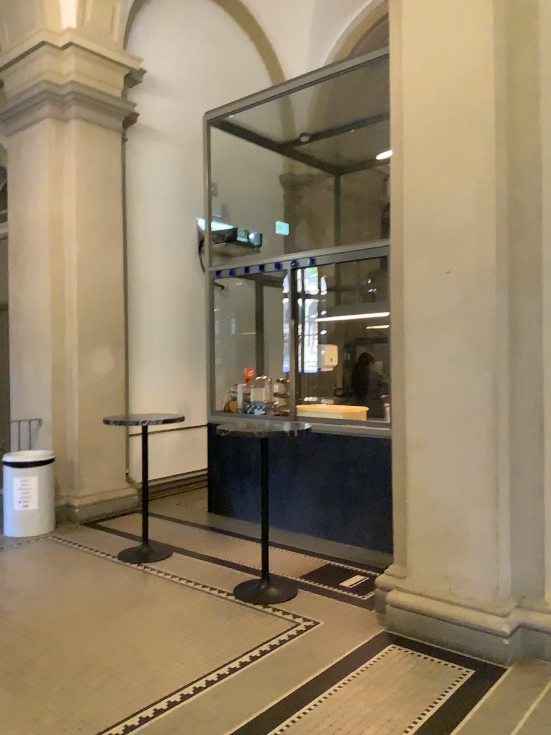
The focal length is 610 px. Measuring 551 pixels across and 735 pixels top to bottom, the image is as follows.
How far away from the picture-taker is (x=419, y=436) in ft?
11.4

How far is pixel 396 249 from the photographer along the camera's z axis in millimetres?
3660

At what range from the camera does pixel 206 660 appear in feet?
10.3

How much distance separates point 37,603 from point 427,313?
3038 millimetres

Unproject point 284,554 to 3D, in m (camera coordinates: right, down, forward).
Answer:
(0.08, 1.54, 4.84)

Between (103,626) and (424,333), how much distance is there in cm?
253

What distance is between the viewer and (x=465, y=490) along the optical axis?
3.34m

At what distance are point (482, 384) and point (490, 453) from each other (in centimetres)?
37

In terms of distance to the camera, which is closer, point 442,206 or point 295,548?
point 442,206

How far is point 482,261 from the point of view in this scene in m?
3.27

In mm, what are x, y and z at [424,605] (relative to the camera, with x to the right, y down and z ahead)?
(835, 1368, 3396)

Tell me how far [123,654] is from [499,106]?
3540 mm

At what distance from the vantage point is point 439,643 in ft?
10.9

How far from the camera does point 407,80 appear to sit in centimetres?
356

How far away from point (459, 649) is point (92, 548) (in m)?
3.03

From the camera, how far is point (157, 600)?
156 inches

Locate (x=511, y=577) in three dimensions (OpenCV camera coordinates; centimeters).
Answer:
(128, 118, 331)

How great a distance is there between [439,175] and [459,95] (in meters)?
0.43

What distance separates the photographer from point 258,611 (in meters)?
3.77
